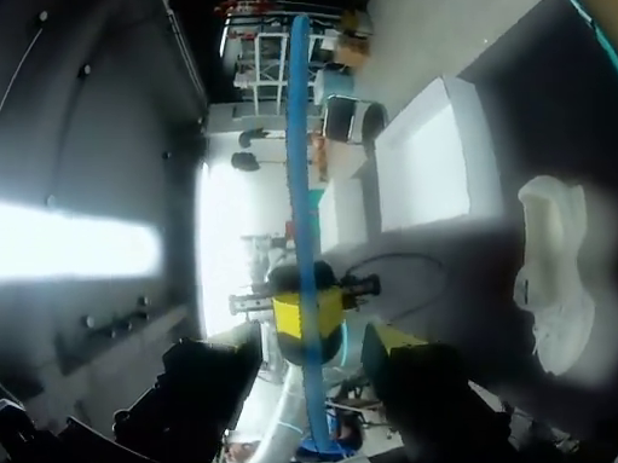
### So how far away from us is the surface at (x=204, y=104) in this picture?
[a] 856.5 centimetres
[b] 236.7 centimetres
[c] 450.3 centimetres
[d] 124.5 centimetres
c

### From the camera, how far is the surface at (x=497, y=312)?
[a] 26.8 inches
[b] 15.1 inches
b

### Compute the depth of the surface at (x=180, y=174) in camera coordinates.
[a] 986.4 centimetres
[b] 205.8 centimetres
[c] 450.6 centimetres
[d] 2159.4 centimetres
c

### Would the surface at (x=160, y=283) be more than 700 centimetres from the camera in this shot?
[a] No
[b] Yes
a

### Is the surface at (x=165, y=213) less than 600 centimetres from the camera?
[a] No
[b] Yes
b

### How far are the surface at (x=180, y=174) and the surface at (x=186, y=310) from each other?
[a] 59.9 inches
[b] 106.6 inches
b

